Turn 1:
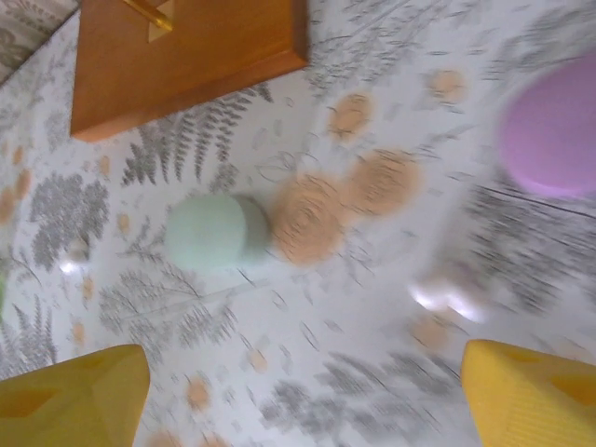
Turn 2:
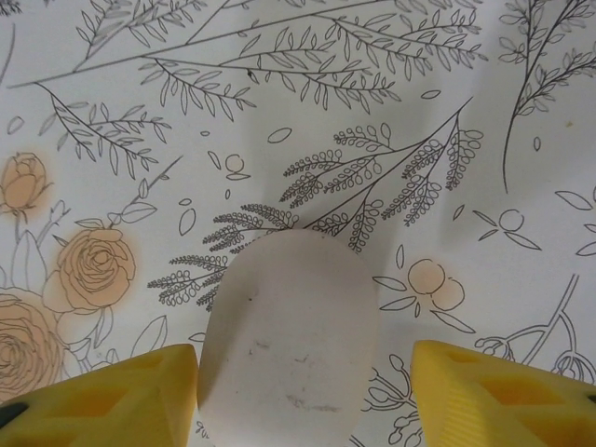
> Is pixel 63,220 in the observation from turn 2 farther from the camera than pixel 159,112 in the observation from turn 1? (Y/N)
N
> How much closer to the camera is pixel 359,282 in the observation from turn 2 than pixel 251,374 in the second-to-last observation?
4.2 inches
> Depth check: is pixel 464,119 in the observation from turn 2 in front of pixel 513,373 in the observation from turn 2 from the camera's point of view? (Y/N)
N
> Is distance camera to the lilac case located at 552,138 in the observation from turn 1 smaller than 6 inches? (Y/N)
Y
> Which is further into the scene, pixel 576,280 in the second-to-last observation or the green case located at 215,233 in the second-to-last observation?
The green case located at 215,233 in the second-to-last observation
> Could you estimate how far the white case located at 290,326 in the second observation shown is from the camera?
Approximately 3.2 inches
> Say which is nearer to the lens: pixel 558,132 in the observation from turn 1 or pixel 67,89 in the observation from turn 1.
Pixel 558,132 in the observation from turn 1
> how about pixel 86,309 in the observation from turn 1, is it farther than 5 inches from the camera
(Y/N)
Y
